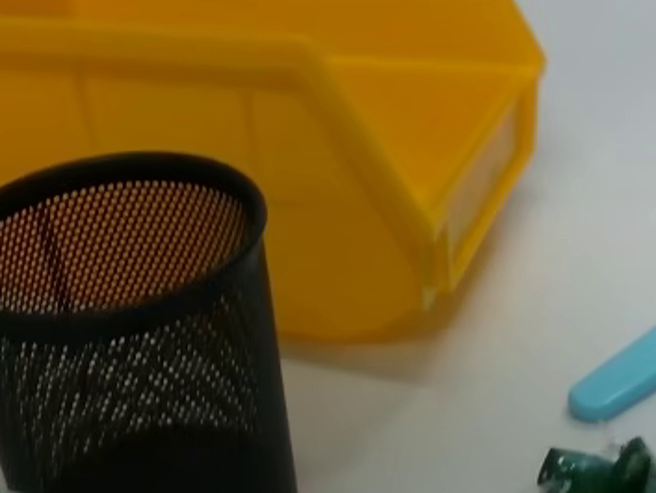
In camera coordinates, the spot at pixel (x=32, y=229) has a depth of 30.7 cm.
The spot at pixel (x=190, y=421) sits 26.8 cm from the camera.
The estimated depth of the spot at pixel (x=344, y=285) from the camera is 37.9 cm.
